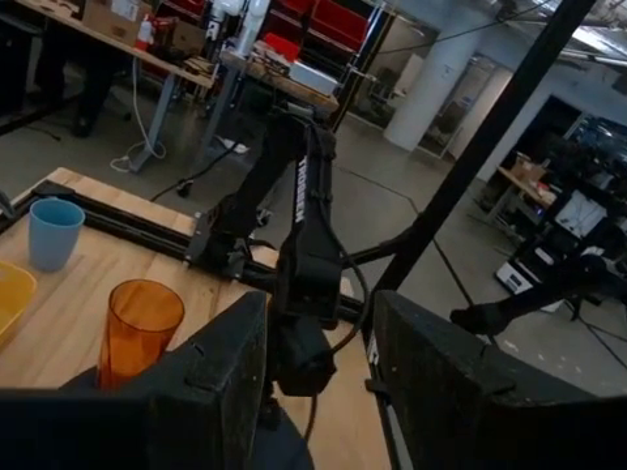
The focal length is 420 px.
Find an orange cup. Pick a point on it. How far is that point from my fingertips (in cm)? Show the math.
Where the fingertips would meet: at (329, 313), depth ≈ 11.0 cm
Orange cup: at (146, 308), depth ≈ 53.8 cm
Forward = object depth − fingertip depth = 53.8 − 11.0 = 42.8 cm
Right of the fingertips ≈ -19.2 cm
Down from the fingertips ≈ 6.9 cm
Total distance = √(forward² + right² + down²) = √(42.8² + (-19.2)² + 6.9²) = 47.4 cm
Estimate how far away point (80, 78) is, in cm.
354.0
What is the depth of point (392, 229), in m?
4.187
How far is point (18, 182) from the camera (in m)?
2.294
